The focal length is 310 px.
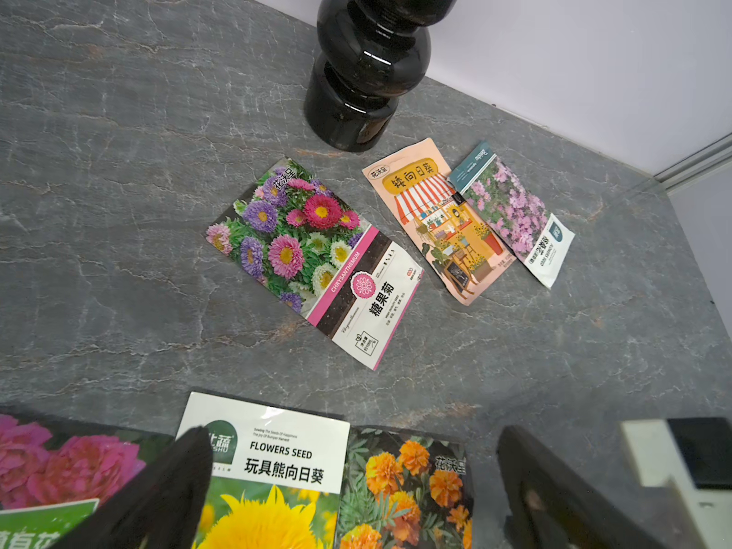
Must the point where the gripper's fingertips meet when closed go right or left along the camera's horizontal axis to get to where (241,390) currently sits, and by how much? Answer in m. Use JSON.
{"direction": "left", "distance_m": 0.083}

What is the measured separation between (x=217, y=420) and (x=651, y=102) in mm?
723

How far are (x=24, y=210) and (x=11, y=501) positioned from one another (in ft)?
0.54

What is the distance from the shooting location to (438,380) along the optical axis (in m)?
0.28

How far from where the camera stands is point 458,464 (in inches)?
10.03

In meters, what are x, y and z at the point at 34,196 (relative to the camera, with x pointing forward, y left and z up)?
(0.201, 0.232, 0.051)

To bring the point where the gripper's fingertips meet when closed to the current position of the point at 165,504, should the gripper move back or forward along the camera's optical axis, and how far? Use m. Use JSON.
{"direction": "back", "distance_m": 0.018}

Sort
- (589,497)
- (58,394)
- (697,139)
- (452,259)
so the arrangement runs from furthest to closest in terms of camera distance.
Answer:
(697,139) → (452,259) → (58,394) → (589,497)

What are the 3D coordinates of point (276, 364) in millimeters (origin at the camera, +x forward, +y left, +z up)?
(228, 68, -63)

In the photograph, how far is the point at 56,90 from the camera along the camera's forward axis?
0.23 metres

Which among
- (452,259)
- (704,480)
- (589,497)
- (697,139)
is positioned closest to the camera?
(589,497)

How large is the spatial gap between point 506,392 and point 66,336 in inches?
13.79

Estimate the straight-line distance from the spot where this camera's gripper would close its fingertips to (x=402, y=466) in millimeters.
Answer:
169

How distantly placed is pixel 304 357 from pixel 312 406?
0.109 ft

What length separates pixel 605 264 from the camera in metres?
0.45

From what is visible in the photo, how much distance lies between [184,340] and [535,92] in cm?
56.5

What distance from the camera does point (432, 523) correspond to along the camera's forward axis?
0.23 meters

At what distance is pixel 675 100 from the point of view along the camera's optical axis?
1.678ft

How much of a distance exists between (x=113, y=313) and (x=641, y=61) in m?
0.69

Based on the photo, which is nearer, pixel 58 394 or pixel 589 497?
pixel 589 497

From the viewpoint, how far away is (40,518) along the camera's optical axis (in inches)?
5.99

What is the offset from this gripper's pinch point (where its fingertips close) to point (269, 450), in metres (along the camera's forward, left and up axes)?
(0.111, 0.060, -0.062)

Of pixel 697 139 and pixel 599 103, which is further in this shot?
pixel 697 139

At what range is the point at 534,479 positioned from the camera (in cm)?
7.3

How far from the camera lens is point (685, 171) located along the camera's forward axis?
619 mm

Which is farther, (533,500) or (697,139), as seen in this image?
(697,139)

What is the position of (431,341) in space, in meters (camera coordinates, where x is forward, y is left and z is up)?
(0.290, -0.059, -0.057)
